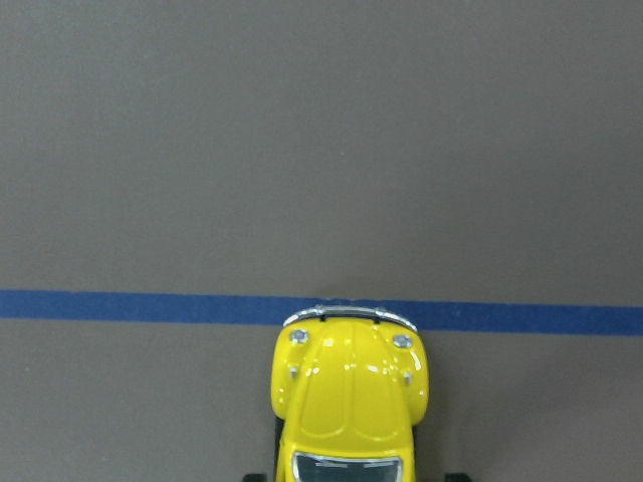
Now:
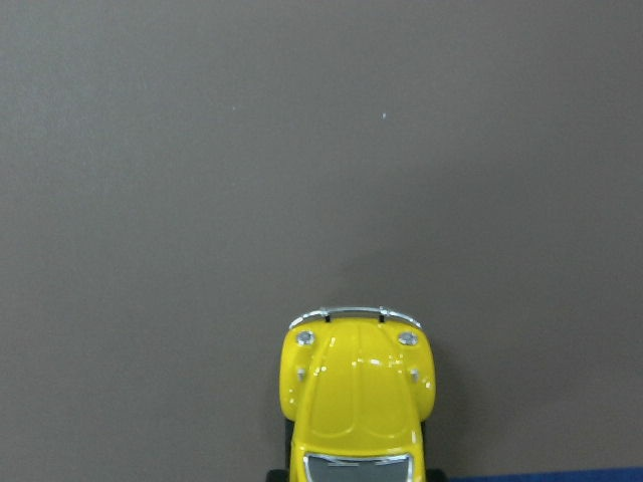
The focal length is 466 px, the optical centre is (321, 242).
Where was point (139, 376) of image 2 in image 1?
[179, 184]
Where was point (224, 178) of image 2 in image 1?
out of view
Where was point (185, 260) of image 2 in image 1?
[234, 64]
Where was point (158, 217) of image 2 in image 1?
[206, 14]
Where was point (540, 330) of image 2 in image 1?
[610, 171]
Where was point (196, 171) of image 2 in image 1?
out of view
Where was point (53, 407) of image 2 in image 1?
[88, 209]
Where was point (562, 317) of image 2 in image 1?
[635, 159]
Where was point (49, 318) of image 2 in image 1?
[85, 116]
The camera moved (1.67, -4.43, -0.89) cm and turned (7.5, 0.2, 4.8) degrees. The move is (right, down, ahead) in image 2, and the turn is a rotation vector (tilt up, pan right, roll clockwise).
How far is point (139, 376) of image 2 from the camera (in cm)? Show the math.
Same point in image 1: (179, 184)
Lens distortion: small
Without the rotation = (179, 184) rotated by (-7.5, -0.2, -4.8) degrees = (176, 257)
Shift in y = 257 − 376 = -119 px
Pixels from centre = 257 − 242 = 15 px
Depth = (focal length × move down − pixels from centre × move ahead) ÷ shift = (466 × (-4.43) − 15 × (-0.89)) ÷ (-119) = (-2064.38 − (-13.35)) ÷ (-119) = -2051.03 ÷ (-119) = 17.2 cm
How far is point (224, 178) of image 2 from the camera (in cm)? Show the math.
Same point in image 1: out of view, so can't triangulate
Depth ≈ 18.1 cm
